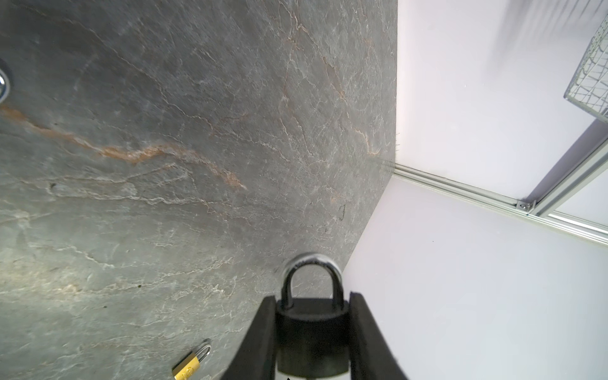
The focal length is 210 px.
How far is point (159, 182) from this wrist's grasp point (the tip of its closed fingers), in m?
0.144

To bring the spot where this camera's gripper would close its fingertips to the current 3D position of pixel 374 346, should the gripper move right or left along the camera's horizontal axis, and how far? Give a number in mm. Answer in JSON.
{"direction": "right", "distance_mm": 21}

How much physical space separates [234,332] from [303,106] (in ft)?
1.004

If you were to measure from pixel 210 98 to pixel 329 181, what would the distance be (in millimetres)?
248

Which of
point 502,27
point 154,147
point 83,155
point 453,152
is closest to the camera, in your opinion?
point 83,155

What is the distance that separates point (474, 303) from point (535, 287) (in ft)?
0.494

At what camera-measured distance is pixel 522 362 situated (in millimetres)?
490

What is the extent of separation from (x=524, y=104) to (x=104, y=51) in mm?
638

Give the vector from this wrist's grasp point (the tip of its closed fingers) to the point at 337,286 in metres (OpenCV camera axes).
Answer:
(0.014, -0.009, 0.001)

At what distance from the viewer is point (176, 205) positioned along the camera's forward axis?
180 mm

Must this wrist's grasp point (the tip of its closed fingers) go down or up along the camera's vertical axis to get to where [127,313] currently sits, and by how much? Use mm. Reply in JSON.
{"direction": "down", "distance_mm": 47}

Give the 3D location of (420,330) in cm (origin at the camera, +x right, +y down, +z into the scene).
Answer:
(29.6, 35.5, 56.4)

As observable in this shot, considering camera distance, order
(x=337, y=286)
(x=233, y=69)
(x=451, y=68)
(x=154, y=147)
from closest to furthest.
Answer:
(x=337, y=286), (x=154, y=147), (x=233, y=69), (x=451, y=68)

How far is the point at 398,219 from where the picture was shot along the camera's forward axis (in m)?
0.700

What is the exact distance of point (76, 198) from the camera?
0.131 meters

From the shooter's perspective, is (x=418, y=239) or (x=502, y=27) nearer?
(x=502, y=27)

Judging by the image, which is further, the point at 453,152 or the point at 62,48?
the point at 453,152

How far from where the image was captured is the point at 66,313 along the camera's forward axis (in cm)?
14.5

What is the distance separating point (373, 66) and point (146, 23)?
34.8 centimetres

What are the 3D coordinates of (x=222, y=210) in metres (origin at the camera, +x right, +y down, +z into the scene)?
(-0.088, 0.022, 0.220)

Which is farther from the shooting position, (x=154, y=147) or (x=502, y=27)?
(x=502, y=27)

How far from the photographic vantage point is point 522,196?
0.603m

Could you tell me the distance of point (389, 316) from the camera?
59.3 centimetres

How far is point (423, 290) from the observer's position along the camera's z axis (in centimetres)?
60.0

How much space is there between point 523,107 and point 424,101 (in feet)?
0.606

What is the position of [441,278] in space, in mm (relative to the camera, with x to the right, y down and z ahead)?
(377, 242, 603)

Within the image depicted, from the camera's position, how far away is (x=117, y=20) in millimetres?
120
